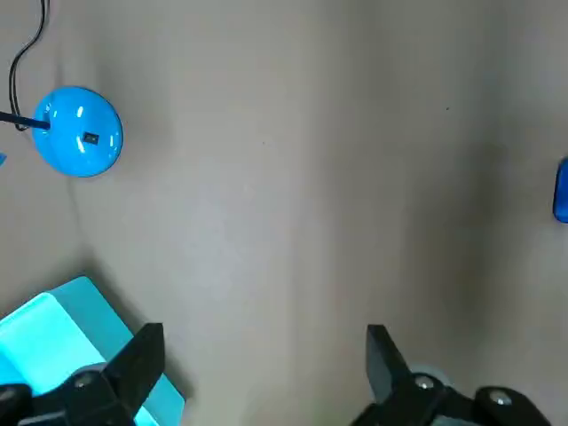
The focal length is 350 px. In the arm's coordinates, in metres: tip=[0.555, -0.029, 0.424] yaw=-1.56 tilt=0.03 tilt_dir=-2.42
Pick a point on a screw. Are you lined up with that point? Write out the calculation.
Screw: at (498, 395)
Spot straight below the gripper: (279, 209)
Gap right in the image ≈ 0.064 m
Gap up in the image ≈ 0.013 m, after correcting for the viewing angle (in raw pixels, the point is below the landing spot)
Image right, in the arm's axes = (cos(yaw), sin(yaw)) = (cos(-1.56), sin(-1.56)) = (0.011, -1.000)
Image up, in the arm's axes = (-sin(yaw), cos(yaw)) = (1.000, 0.011)
Move = gap right × image right + gap up × image up = 0.064 × (0.011, -1.000) + 0.013 × (1.000, 0.011) = (0.014, -0.064) m
Goal = tip + move = (0.555, -0.029) + (0.014, -0.064) = (0.569, -0.093) m
Distance to move = √(0.014² + (-0.064)²) = 0.066 m
Lined up (within 0.02 m)? 0.066 ≥ 0.02, so no
